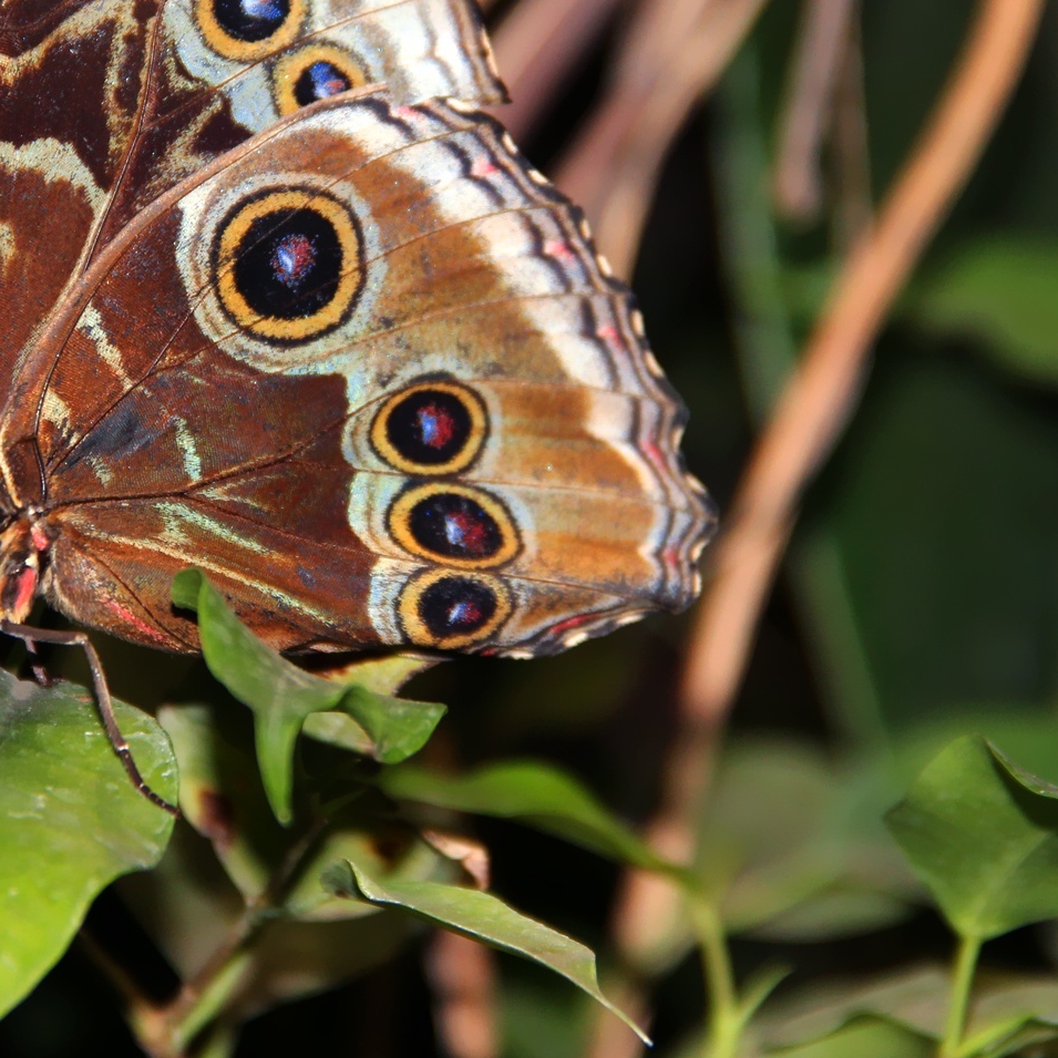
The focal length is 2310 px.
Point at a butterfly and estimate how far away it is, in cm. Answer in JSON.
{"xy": [256, 238], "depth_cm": 17.6}
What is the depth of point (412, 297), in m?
0.179
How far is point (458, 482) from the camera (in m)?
0.179
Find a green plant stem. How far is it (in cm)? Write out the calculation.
Location: (767, 379)
Endpoints: (740, 52), (855, 739)
Span in the image = √((855 − 740)² + (739 − 52)²) = 697 px
True span ≈ 6.7 cm
Depth = focal length × true span ÷ span in the image = 2310 × 6.7 ÷ 697 = 22.2 cm
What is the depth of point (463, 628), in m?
0.176
